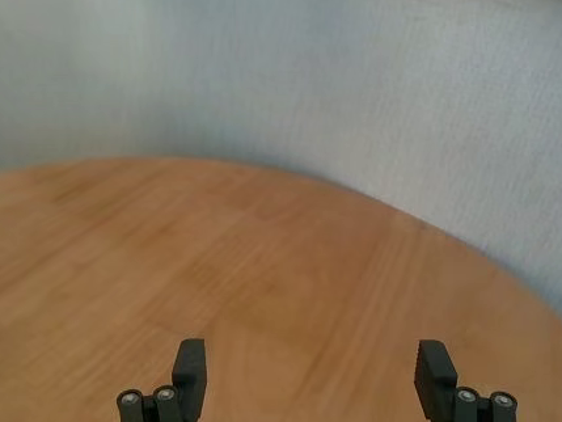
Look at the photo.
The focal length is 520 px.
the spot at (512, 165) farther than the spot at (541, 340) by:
6.4 cm
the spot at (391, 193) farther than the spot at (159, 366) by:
22.5 cm
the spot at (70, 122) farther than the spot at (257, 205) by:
38.0 cm
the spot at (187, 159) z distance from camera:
56.4 cm
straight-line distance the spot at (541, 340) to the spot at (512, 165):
15.1 cm
